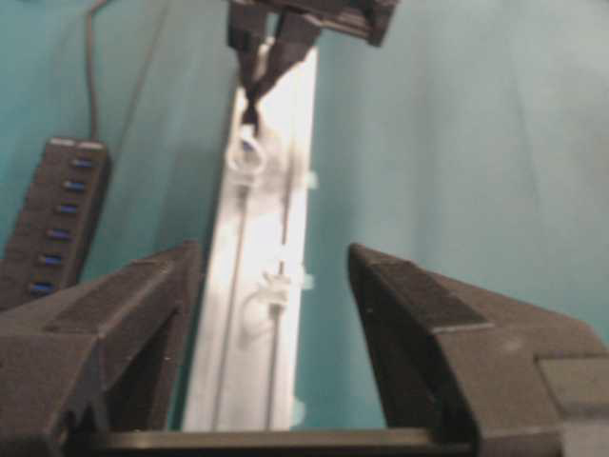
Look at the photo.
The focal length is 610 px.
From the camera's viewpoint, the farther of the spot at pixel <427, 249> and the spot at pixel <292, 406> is the spot at pixel <427, 249>.
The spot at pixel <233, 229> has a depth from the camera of 41.6 cm.
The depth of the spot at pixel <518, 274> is 44.4 cm.
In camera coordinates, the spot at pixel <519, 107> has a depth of 55.1 cm.
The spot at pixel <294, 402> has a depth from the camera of 37.3 cm.
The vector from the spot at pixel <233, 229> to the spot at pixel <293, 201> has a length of 5.1 cm.
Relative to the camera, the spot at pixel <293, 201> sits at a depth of 43.7 cm.
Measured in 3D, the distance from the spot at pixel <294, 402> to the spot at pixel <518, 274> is 19.3 cm.
